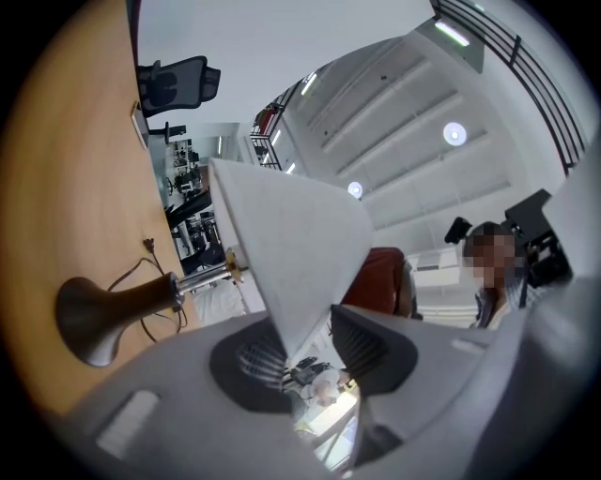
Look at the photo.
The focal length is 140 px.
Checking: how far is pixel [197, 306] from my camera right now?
The depth is 85.8 cm.
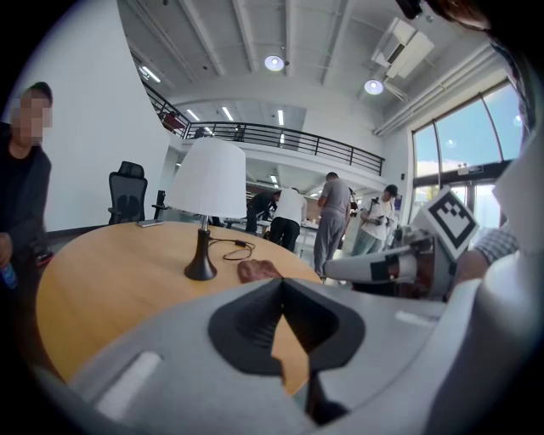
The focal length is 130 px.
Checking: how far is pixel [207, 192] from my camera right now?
The depth is 22.5 cm.
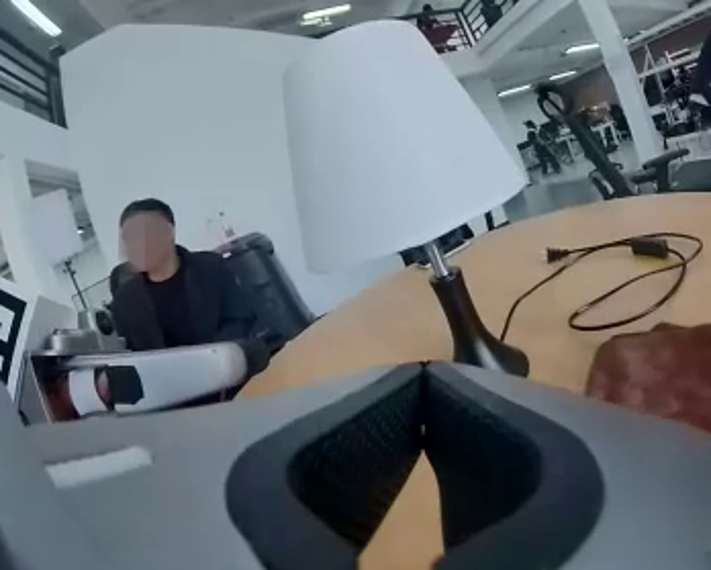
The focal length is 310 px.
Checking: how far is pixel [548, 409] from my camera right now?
The depth is 7.0 cm.
